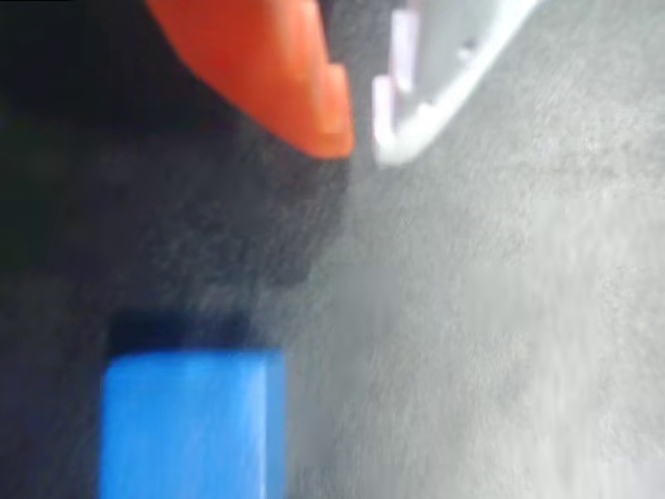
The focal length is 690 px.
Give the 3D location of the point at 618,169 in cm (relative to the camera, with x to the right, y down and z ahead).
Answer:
(6.3, -1.8, 16.2)

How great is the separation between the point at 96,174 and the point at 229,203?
35 mm

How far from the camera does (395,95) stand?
0.547 feet

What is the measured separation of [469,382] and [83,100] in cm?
11.9

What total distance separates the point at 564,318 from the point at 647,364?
0.022m

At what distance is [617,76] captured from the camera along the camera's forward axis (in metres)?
0.166

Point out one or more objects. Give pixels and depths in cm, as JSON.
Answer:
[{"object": "blue cube", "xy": [192, 421], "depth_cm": 12.5}]

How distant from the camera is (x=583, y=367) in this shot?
153 mm

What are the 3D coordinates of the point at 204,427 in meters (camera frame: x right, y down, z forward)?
(-0.028, 0.034, 0.125)

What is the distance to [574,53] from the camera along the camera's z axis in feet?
0.549

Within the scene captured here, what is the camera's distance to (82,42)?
6.86 inches

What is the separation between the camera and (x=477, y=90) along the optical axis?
0.546 feet

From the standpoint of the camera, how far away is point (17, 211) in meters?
0.166

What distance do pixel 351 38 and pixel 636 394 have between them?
0.110 metres

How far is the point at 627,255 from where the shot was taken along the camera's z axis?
15.8 cm
